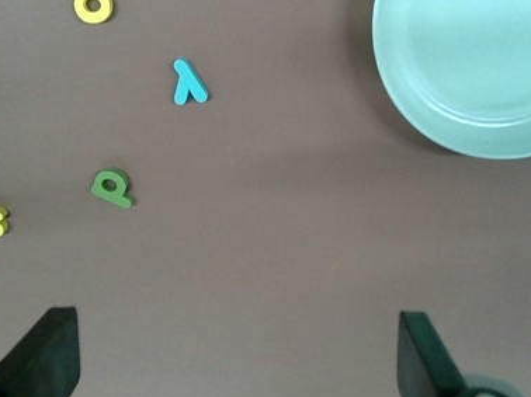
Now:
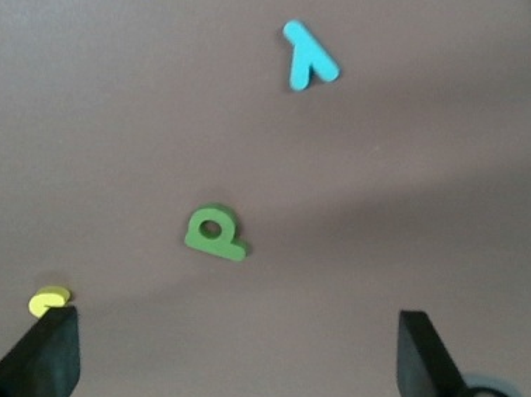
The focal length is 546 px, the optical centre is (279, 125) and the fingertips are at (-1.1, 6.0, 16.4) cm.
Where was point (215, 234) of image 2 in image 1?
[111, 188]
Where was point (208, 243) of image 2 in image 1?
[106, 194]
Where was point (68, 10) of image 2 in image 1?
[26, 23]
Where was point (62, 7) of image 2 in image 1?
[22, 20]
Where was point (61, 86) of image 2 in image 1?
[16, 73]
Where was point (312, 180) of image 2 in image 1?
[183, 163]
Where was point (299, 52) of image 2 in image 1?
[182, 80]
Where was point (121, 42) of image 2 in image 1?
[61, 52]
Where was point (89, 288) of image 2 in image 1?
[21, 210]
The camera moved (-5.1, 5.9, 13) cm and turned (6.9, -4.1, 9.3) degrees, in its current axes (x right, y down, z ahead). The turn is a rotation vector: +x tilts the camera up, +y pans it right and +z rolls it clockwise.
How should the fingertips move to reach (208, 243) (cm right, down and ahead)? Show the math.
Match in image 1: (106, 194)
Lens distortion: small
Corrected for the turn = (106, 194) rotated by (-6.9, 4.1, -9.3) degrees = (163, 284)
Parallax in x = 163 − 208 = -45 px
Pixels from centre = 163 − 279 = -116 px
Depth = (focal length × move right − pixels from centre × move ahead) ÷ parallax = (546 × (-5.1) − (-116) × 13) ÷ (-45) = (-2784.6 − (-1508)) ÷ (-45) = -1276.6 ÷ (-45) = 28.4 cm
Right of the camera = (x − centre x) × depth ÷ focal length = (208 − 279) × 28.4 ÷ 546 = -3.7 cm
Down from the camera = (y − centre y) × depth ÷ focal length = (243 − 125) × 28.4 ÷ 546 = 6.1 cm
From the fingertips = (right, down, depth) − fingertips = (-3.7, 6.1, 28.4) − (-1.1, 6.0, 16.4) = (-2.6, 0.1, 12.0) cm
Between the fingers? no
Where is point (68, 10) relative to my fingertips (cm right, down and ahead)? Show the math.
Match in image 1: (26, 23)
Lens distortion: small
Corrected for the turn = (26, 23) rotated by (-6.9, 4.1, -9.3) degrees = (67, 129)
Parallax in y = 129 − 10 = 119 px
Pixels from centre = 129 − 125 = 4 px
Depth = (focal length × move down − pixels from centre × move ahead) ÷ parallax = (546 × 5.9 − 4 × 13) ÷ 119 = (3221.4 − 52) ÷ 119 = 3169.4 ÷ 119 = 26.6 cm
Right of the camera ≈ -10.4 cm
Down from the camera ≈ -5.7 cm
From the fingertips = (right, down, depth) − fingertips = (-10.4, -5.7, 26.6) − (-1.1, 6.0, 16.4) = (-9.3, -11.7, 10.2) cm
Between the fingers? no
